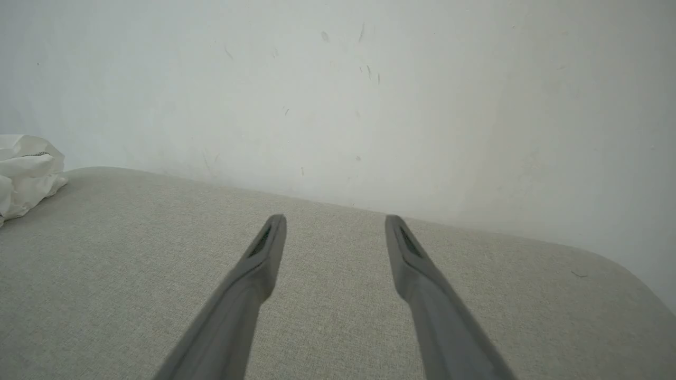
Estimate the camera's range to the surface at column 517, row 326.
[1] 24.4 cm
[2] 36.6 cm
=> [1]
Let me know the depth of the surface at column 321, row 31.
[1] 43.2 cm
[2] 88.1 cm
[3] 21.1 cm
=> [1]
When you look at this picture and think about how far things are from the camera, which would you say is nearer, the surface at column 520, row 260 or the surface at column 405, row 110?
[1] the surface at column 405, row 110
[2] the surface at column 520, row 260
=> [2]
Is the camera more than 70 cm away from the surface at column 347, row 232?
[1] No
[2] Yes
=> [1]
Work out how far the surface at column 543, row 316 is from the camera's viewpoint.
[1] 50.4 cm
[2] 25.6 cm
=> [2]
From the camera, how far is the surface at column 584, row 13?
[1] 32.7 cm
[2] 16.3 cm
[3] 8.2 cm
=> [1]
Estimate the true distance between the surface at column 347, row 232 and the surface at column 405, row 110.
[1] 115.1 cm
[2] 52.8 cm
[3] 24.2 cm
=> [3]
What's the length of the vector from the surface at column 517, row 326 to the surface at column 321, row 31?
[1] 48.2 cm
[2] 124.6 cm
[3] 30.0 cm
[4] 77.5 cm
=> [1]
